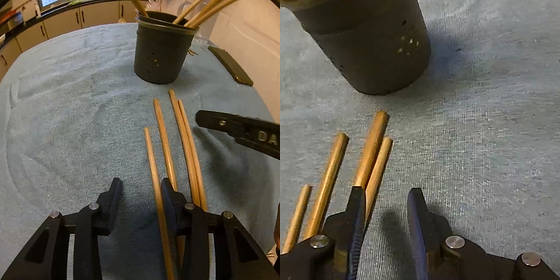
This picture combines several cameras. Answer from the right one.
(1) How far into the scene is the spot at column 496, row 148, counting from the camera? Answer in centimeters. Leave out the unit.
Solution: 14.5
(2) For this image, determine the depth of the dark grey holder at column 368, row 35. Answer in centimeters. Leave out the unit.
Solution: 12.9
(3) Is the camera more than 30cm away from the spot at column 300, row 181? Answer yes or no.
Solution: No.
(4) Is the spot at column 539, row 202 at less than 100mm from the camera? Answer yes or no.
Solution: No.
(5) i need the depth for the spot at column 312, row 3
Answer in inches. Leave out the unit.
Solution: 4.0
